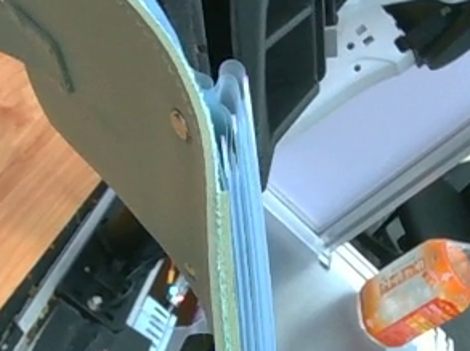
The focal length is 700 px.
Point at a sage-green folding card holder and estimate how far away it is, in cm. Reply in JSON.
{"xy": [69, 20], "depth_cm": 11.7}
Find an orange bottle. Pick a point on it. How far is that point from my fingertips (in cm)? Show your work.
Where the fingertips would meet: at (246, 350), depth: about 14.9 cm
Orange bottle: at (419, 292), depth: about 88.5 cm
Ahead = object depth - fingertip depth = 88.5 - 14.9 = 73.6 cm
Right of the fingertips: about 21.7 cm
Down from the fingertips: about 1.8 cm
Total distance = sqrt(ahead^2 + right^2 + down^2) = sqrt(73.6^2 + 21.7^2 + 1.8^2) = 76.8 cm
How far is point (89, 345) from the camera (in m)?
0.604
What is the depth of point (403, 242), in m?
2.595
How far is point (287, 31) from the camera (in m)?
0.196
